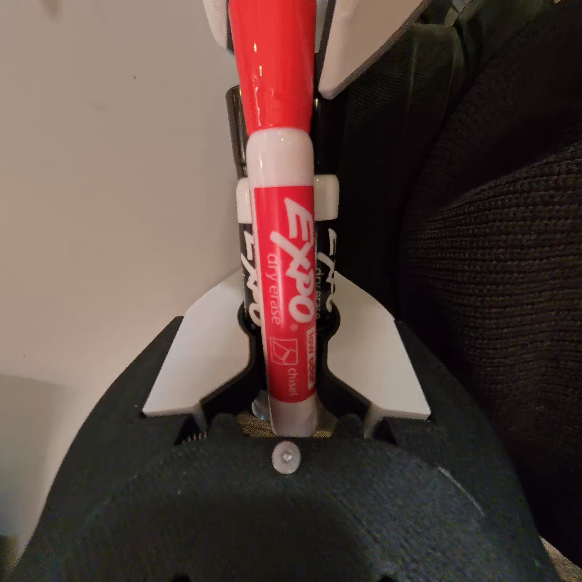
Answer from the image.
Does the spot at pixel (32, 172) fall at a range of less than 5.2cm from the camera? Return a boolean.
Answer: False
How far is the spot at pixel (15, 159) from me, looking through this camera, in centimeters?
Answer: 13cm
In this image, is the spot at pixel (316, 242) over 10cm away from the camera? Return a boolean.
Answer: False
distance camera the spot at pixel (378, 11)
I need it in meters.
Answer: 0.05m
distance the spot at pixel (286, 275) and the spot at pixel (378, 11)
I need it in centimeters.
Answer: 6cm
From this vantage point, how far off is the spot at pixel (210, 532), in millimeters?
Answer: 41mm
